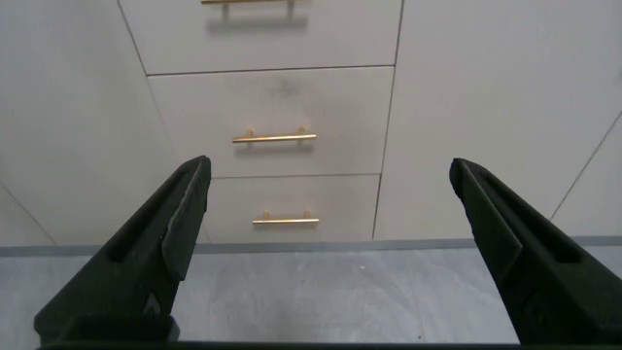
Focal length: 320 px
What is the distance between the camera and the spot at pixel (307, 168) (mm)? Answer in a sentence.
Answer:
From where the picture was taken, the spot at pixel (307, 168) is about 648 mm away.
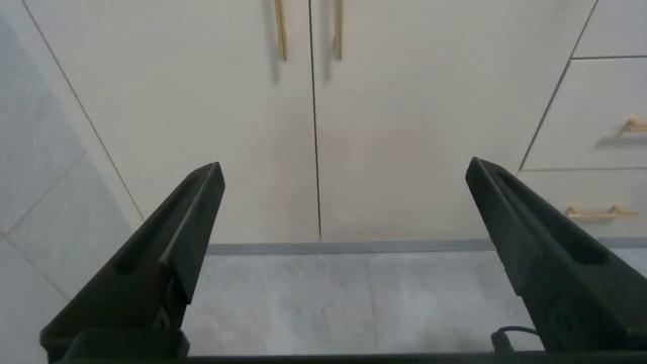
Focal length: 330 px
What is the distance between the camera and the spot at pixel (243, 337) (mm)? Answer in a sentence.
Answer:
From where the picture was taken, the spot at pixel (243, 337) is about 721 mm away.
